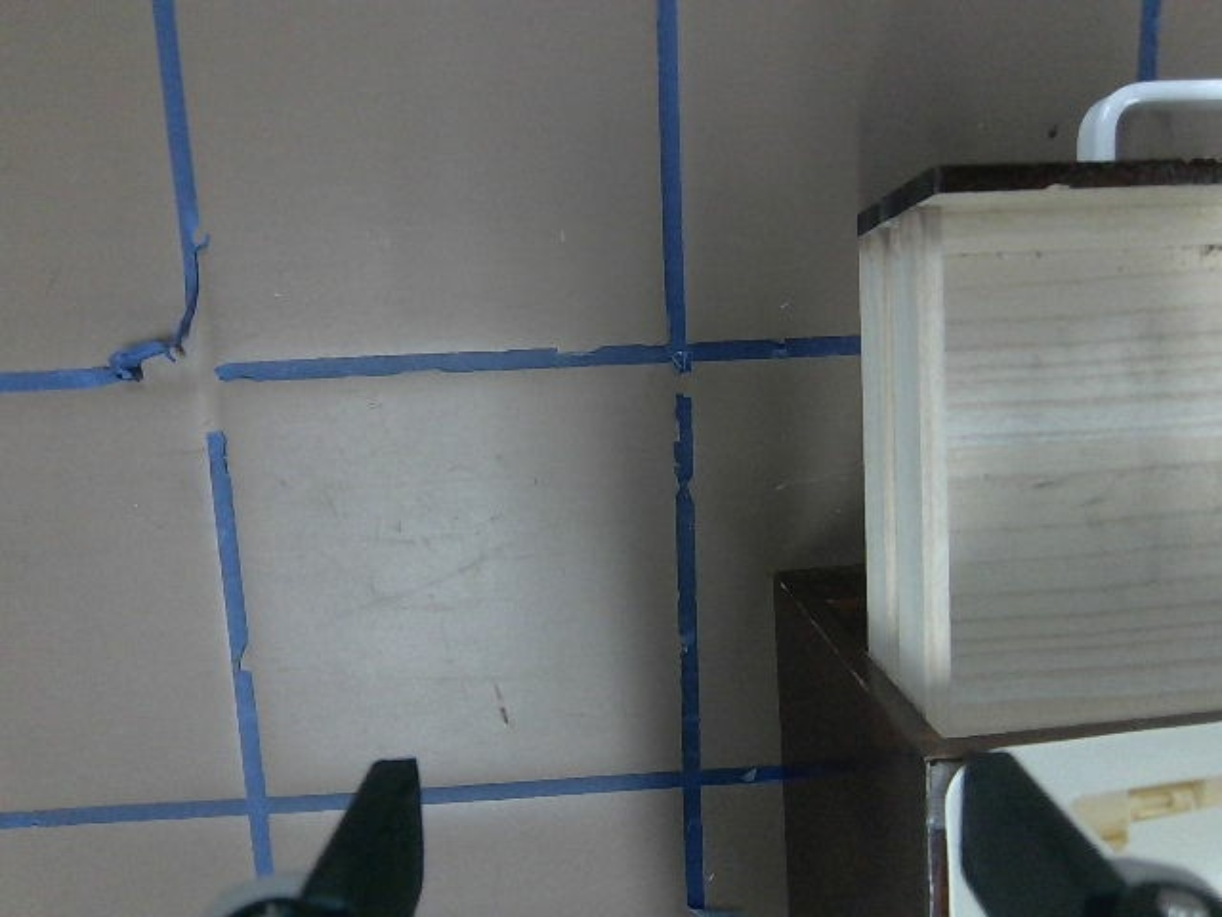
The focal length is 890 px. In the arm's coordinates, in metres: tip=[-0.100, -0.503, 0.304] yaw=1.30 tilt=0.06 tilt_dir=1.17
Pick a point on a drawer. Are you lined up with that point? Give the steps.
Drawer: pixel (1051, 461)
Where the gripper would land: (610, 499)
Error right in the image: about 0.173 m
Error up in the image: about 0.030 m
Image right, in the arm's axes = (cos(yaw), sin(yaw)) = (cos(1.30), sin(1.30)) = (0.267, 0.964)
Image up, in the arm's axes = (-sin(yaw), cos(yaw)) = (-0.964, 0.267)
Move = error right * image right + error up * image up = 0.173 * (0.267, 0.964) + 0.030 * (-0.964, 0.267) = (0.017, 0.175) m
New position = tip + move = (-0.100, -0.503) + (0.017, 0.175) = (-0.083, -0.328) m
Length of the move = sqrt(0.017^2 + 0.175^2) = 0.176 m
Lined up (within 0.02 m)? 0.176 >= 0.02, so no
